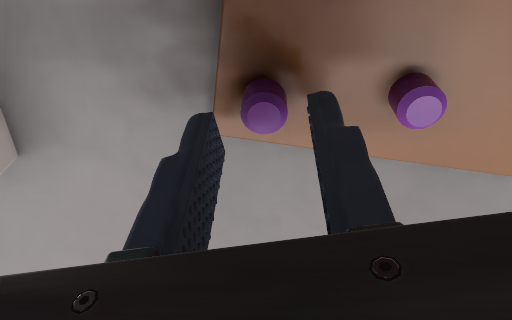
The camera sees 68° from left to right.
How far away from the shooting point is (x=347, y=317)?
0.053 m

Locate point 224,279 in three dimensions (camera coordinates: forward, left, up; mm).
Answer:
(63, 5, -20)

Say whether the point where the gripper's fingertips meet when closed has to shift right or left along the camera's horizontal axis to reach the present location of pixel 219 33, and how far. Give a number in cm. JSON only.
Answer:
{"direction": "left", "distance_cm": 1.9}

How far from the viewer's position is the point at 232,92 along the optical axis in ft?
0.557

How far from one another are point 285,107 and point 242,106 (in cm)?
1.8

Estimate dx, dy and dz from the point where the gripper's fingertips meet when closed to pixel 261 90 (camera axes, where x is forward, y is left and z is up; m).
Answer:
(0.003, 0.001, 0.014)

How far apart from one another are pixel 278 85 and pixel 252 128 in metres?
0.022

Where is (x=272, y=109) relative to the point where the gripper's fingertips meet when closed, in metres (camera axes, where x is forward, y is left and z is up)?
(0.003, -0.004, 0.006)

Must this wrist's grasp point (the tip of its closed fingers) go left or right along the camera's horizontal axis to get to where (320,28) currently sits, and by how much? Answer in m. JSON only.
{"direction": "right", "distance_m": 0.023}

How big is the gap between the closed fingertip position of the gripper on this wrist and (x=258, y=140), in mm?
32

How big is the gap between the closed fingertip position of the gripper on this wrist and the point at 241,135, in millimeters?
32

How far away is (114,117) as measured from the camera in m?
0.186

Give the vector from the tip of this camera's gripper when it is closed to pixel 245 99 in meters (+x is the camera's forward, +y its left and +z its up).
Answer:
(0.005, 0.008, 0.011)

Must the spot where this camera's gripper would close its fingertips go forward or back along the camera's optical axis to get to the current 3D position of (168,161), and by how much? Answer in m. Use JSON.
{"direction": "back", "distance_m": 0.029}

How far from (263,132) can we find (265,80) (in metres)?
0.023

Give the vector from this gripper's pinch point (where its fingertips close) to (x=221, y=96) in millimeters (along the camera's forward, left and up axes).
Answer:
(19, 19, 14)

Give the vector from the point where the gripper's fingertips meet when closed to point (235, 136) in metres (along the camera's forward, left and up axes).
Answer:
(0.031, 0.013, -0.003)

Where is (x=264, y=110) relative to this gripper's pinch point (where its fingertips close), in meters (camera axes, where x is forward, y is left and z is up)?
(0.003, 0.000, 0.006)

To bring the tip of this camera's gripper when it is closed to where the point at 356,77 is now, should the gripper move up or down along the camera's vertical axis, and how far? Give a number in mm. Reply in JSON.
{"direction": "up", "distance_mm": 21}

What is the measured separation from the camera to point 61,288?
0.226 ft
